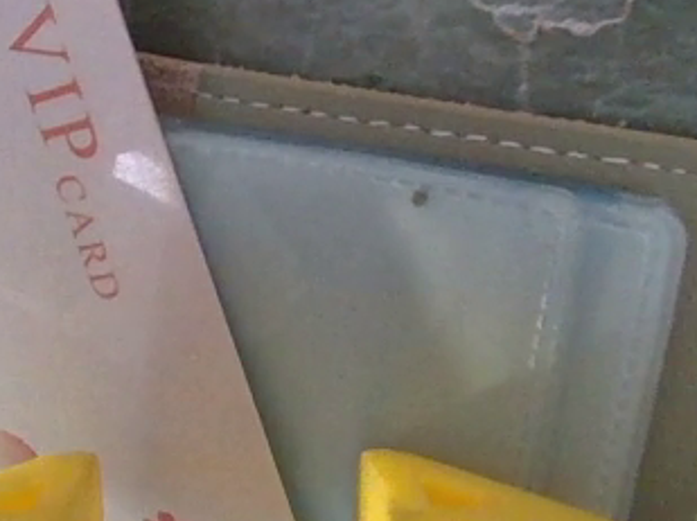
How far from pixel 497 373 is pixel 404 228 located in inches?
0.68

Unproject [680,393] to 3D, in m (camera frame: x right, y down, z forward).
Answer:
(0.032, 0.013, 0.094)

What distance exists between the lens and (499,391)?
0.305ft

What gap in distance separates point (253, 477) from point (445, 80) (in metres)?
0.048

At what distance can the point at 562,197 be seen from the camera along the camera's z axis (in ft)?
0.279

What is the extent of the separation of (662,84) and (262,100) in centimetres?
3.8

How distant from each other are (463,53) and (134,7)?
0.117 feet

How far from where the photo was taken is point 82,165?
90 millimetres

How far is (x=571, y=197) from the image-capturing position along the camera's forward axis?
0.085 meters

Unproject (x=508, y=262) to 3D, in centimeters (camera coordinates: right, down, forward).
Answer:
(1.5, 0.0, 8.8)

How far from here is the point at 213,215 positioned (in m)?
0.092

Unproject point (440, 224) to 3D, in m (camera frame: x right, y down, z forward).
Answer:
(0.009, -0.004, 0.087)

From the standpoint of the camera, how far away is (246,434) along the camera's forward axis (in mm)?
99

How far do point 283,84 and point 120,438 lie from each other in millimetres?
44

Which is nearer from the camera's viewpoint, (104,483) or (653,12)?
(653,12)

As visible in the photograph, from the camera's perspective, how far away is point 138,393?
9.9 centimetres

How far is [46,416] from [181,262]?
0.027 meters

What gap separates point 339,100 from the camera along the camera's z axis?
0.090 meters

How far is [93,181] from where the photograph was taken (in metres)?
0.091
